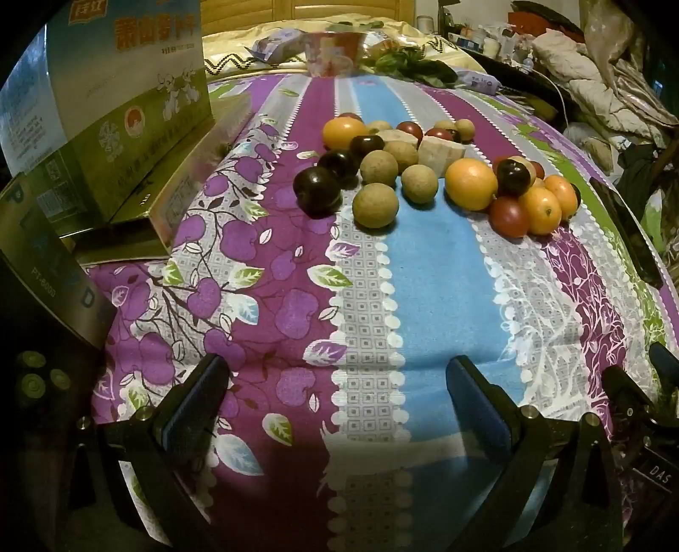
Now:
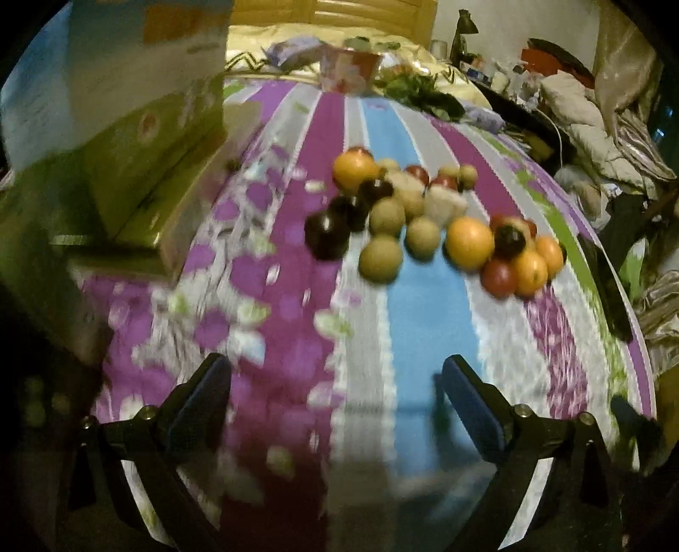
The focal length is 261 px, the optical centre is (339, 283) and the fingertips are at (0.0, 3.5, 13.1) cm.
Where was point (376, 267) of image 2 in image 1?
[370, 212]
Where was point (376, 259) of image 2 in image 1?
[368, 204]
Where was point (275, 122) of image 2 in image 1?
[264, 107]
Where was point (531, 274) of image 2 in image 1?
[543, 210]
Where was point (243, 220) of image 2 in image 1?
[233, 190]
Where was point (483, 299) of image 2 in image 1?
[494, 241]
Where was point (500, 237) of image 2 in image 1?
[502, 175]
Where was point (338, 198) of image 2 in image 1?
[326, 155]
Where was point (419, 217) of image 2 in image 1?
[413, 165]
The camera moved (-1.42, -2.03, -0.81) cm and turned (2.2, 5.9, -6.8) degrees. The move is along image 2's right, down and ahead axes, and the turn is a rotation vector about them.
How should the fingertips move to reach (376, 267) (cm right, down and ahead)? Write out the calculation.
In image 1: (370, 212)
Lens distortion: small
Without the rotation = (370, 212) rotated by (-2.2, -5.9, 6.8) degrees = (350, 226)
Parallax in y = 226 − 267 = -41 px
Pixels from centre = 226 − 283 = -57 px
Depth = (focal length × move down − pixels from centre × move ahead) ÷ parallax = (261 × (-2.03) − (-57) × (-0.81)) ÷ (-41) = (-529.83 − 46.17) ÷ (-41) = -576 ÷ (-41) = 14.0 cm
Right of the camera = (x − centre x) × depth ÷ focal length = (376 − 339) × 14.0 ÷ 261 = 2.0 cm
Down from the camera = (y − centre y) × depth ÷ focal length = (267 − 283) × 14.0 ÷ 261 = -0.9 cm
Offset = (right, down, depth) − fingertips = (2.0, -0.9, 14.0) − (0.0, 3.5, 13.1) = (2.0, -4.4, 0.9) cm
Would closing now pinch that exact spot? no
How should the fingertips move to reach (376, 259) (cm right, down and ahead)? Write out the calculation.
In image 1: (368, 204)
Lens distortion: small
Without the rotation = (368, 204) rotated by (-2.2, -5.9, 6.8) degrees = (349, 218)
Parallax in y = 218 − 259 = -41 px
Pixels from centre = 218 − 283 = -65 px
Depth = (focal length × move down − pixels from centre × move ahead) ÷ parallax = (261 × (-2.03) − (-65) × (-0.81)) ÷ (-41) = (-529.83 − 52.65) ÷ (-41) = -582.48 ÷ (-41) = 14.2 cm
Right of the camera = (x − centre x) × depth ÷ focal length = (376 − 339) × 14.2 ÷ 261 = 2.0 cm
Down from the camera = (y − centre y) × depth ÷ focal length = (259 − 283) × 14.2 ÷ 261 = -1.3 cm
Offset = (right, down, depth) − fingertips = (2.0, -1.3, 14.2) − (0.0, 3.5, 13.1) = (2.0, -4.8, 1.1) cm
Would closing now pinch that exact spot? no
